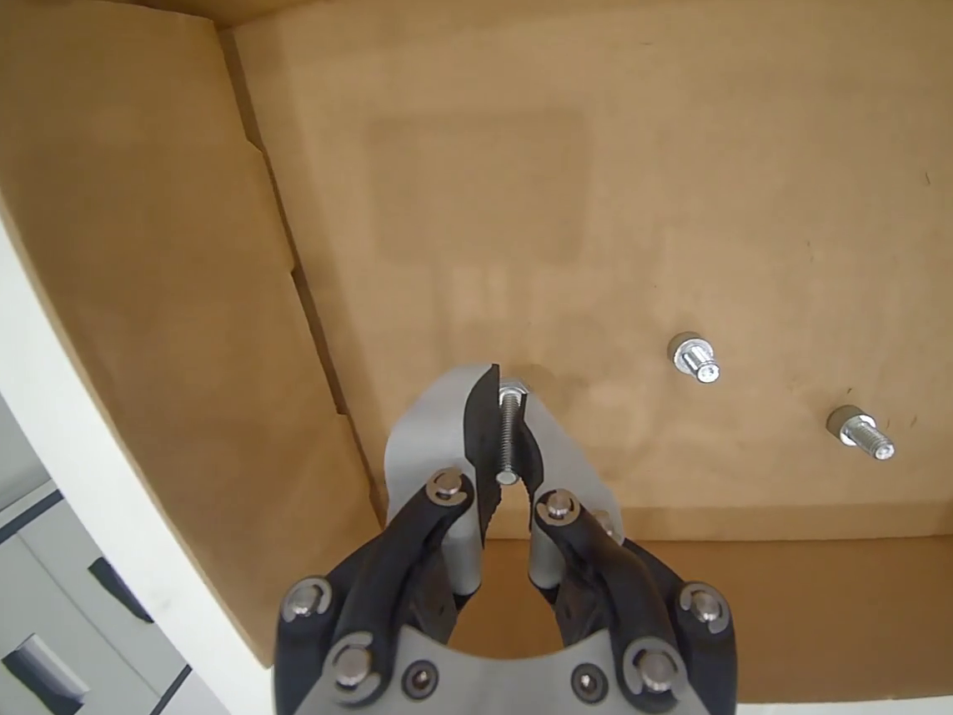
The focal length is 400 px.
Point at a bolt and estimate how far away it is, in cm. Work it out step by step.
Pixel: (856, 429)
Opposite edges: (830, 413), (893, 453)
Span in pixels = √((893 - 830)² + (453 - 413)²) = 75 px
Actual span ≈ 2.3 cm
Distance from the camera = focal length × actual span / span in pixels = 400 × 2.3 / 75 = 12.3 cm
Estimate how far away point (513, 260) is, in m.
0.130
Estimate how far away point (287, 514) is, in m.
0.140
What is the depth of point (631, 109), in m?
0.108
